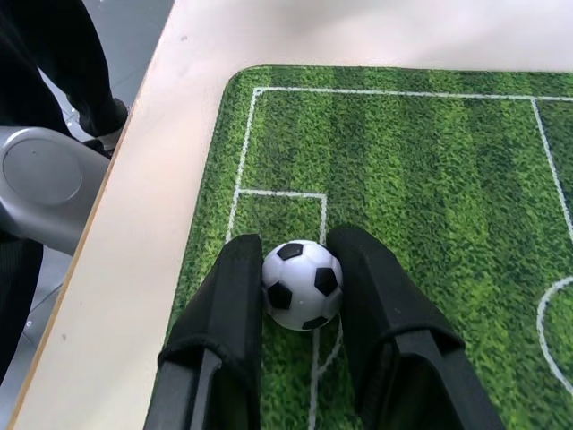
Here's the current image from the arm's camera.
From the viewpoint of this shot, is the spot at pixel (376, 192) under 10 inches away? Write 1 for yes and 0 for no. 1
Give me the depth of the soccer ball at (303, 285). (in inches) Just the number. 3.1
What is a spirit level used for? A spirit level is used to check whether a surface is level or upright.
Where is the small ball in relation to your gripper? The ball is between your two black gripper fingers.
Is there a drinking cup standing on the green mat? No, there is no drinking cup on the mat.
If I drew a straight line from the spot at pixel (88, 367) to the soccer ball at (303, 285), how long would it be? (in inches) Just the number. 2.6
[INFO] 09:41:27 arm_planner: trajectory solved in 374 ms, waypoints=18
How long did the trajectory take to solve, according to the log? The trajectory was solved in 374 ms.
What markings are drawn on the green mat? White soccer field lines
